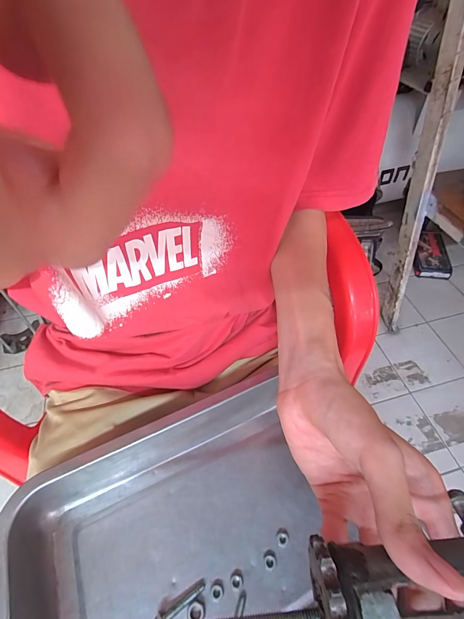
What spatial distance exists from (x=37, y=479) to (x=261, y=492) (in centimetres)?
19.6

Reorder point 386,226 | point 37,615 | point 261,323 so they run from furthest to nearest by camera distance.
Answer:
1. point 386,226
2. point 261,323
3. point 37,615

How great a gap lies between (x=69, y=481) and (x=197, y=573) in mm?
132

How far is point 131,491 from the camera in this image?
0.970 feet

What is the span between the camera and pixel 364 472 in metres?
0.162

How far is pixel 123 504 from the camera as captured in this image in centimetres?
28.9

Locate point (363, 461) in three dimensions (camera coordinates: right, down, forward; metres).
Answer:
(0.069, 0.080, 0.164)

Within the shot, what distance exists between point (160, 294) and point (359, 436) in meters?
0.220

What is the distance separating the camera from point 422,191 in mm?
823

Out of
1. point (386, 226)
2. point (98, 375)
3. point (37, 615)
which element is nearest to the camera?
point (37, 615)

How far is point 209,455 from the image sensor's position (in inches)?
12.40

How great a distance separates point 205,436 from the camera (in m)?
0.318

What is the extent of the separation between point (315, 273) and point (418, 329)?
1008mm

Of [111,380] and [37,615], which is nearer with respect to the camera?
[37,615]

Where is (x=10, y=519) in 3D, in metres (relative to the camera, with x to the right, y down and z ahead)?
(-0.174, 0.165, 0.246)

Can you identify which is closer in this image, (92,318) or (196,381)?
(92,318)

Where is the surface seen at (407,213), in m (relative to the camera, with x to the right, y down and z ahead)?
(0.496, -0.271, 0.884)

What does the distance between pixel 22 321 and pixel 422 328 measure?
137.9 centimetres

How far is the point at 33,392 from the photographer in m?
0.956

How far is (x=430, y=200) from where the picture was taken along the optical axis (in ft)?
2.772

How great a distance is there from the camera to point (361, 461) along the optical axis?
0.541ft

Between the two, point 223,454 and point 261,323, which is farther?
point 261,323

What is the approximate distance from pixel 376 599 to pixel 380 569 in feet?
0.041
